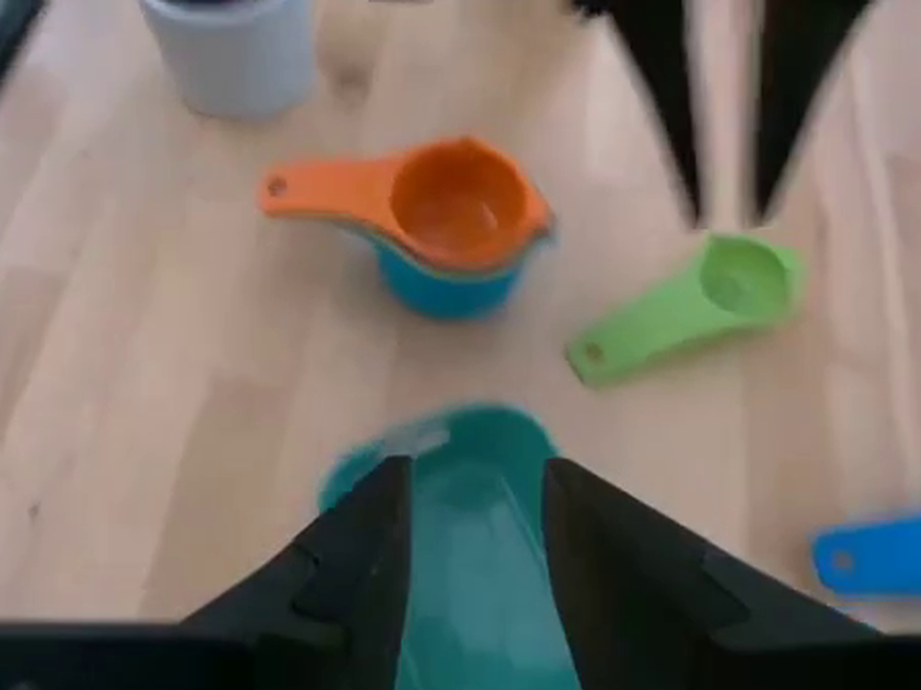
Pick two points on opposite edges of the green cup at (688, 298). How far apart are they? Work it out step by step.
True span ~ 12.8 cm
Edges: (574, 339), (797, 259)
Apparent span = sqrt((797 - 574)**2 + (339 - 259)**2) = 237 px
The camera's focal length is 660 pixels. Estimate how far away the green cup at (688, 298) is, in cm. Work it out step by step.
Depth = focal length * true span / apparent span = 660 * 12.8 / 237 = 35.6 cm
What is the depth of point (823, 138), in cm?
41.5
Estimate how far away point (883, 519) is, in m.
0.324
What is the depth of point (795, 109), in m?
0.184
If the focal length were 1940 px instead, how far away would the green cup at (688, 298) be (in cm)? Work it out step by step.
Depth = focal length * true span / apparent span = 1940 * 12.8 / 237 = 104.8 cm
